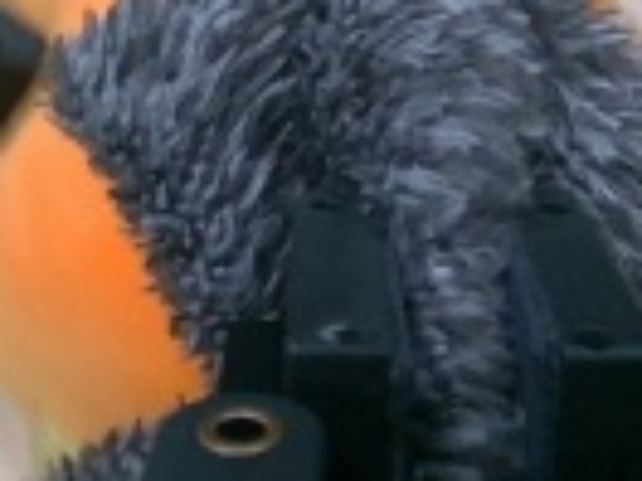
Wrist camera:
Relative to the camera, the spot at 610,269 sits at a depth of 0.084 m.
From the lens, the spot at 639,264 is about 0.104 m away.
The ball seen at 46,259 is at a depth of 0.136 m.
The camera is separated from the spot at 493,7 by 0.121 m.
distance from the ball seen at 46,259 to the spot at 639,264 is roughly 0.074 m
